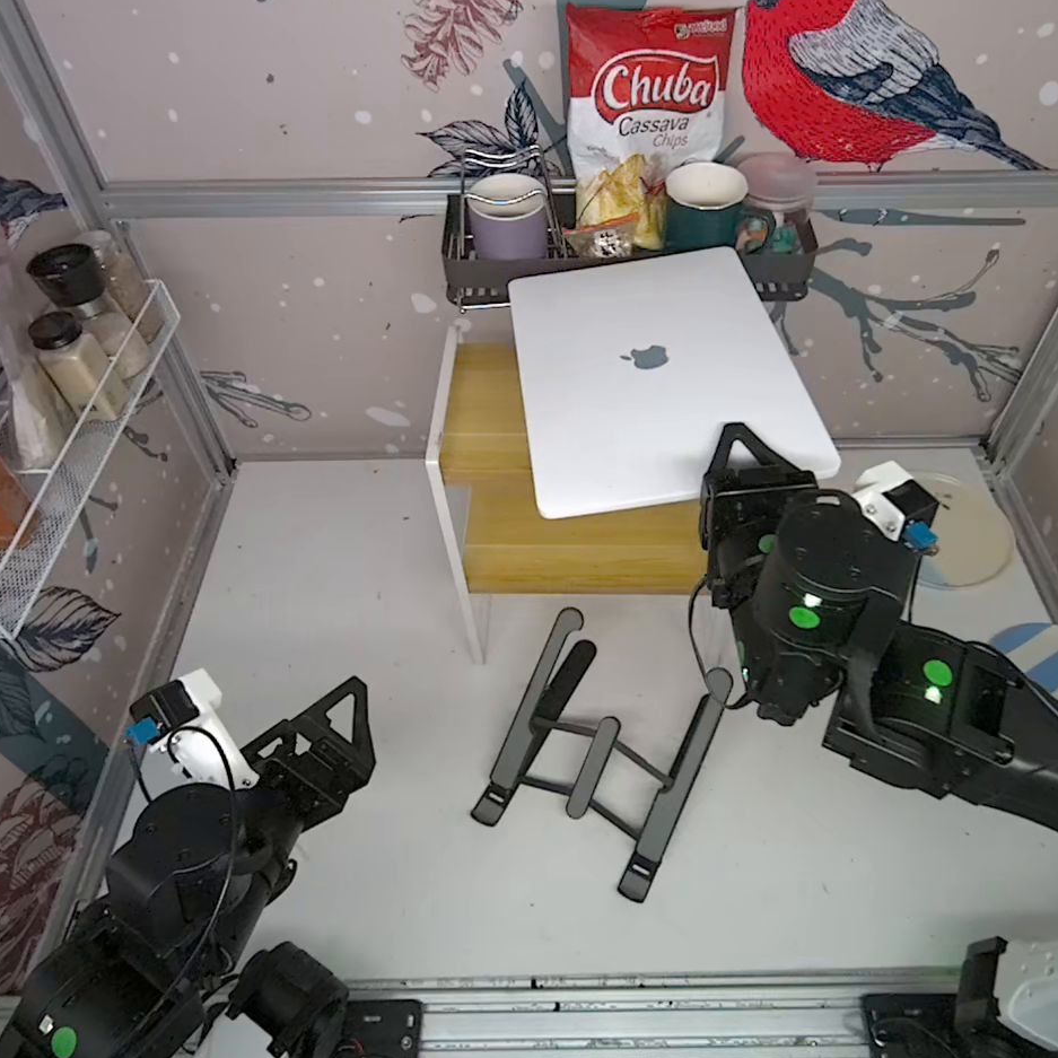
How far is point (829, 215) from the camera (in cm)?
102.4
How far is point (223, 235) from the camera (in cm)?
100.0
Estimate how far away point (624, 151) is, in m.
0.824
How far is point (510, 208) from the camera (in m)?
0.823
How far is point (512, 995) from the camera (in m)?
0.777
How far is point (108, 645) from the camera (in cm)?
99.6
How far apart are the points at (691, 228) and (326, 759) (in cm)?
60.4
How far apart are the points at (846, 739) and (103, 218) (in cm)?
97.2
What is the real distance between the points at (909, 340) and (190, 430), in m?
1.049
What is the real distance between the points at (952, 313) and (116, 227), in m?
1.074
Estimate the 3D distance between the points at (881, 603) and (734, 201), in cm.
56.0
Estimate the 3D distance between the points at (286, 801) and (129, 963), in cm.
12.4
